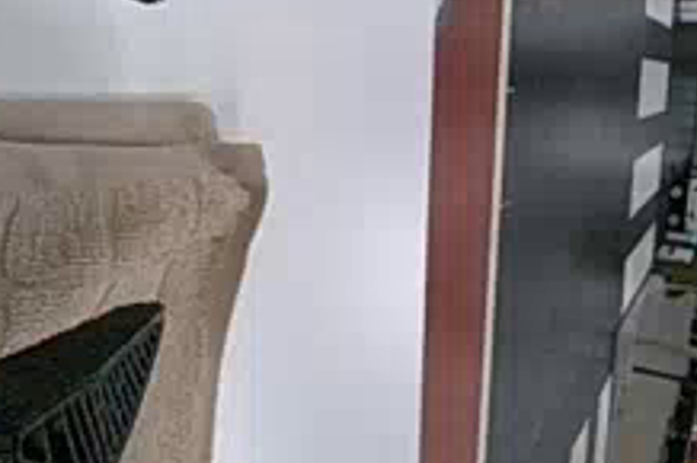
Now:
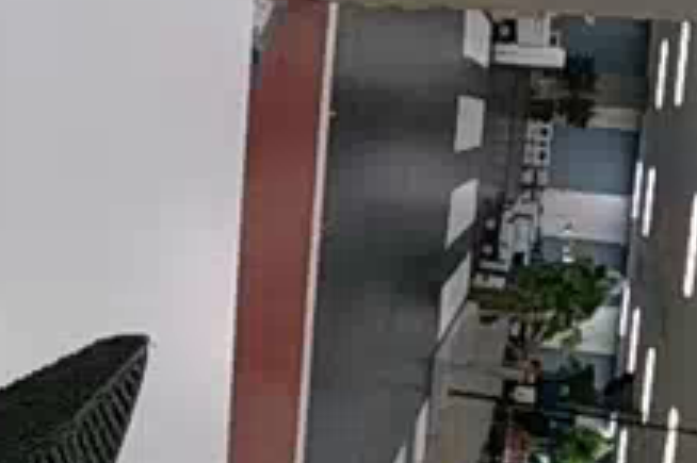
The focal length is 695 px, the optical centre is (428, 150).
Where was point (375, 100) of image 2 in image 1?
[553, 70]
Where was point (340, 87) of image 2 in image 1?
[517, 60]
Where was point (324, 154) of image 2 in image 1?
[502, 131]
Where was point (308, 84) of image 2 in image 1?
[485, 61]
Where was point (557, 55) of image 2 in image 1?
out of view
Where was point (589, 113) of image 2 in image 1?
out of view
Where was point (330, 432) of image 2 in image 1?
[512, 408]
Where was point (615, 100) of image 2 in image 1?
out of view
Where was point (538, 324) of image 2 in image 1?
out of view
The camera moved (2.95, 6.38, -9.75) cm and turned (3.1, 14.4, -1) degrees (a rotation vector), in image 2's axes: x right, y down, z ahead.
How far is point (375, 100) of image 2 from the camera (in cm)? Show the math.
In image 1: (553, 70)
Lens distortion: small
Without the rotation = (553, 70) rotated by (-3.1, -14.4, 1) degrees = (378, 110)
Shift in y = 110 - 100 = 10 px
Pixels from centre = 110 - 150 = -40 px
Depth = (focal length · move down - pixels from centre · move ahead) / shift = (695 · 6.38 - (-40) · (-9.75)) / 10 = (4434.1 - 390) / 10 = 4044.1 / 10 = 404.4 cm
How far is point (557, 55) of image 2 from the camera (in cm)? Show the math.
In image 1: out of view, so can't triangulate
Estimated depth ≈ 919.0 cm
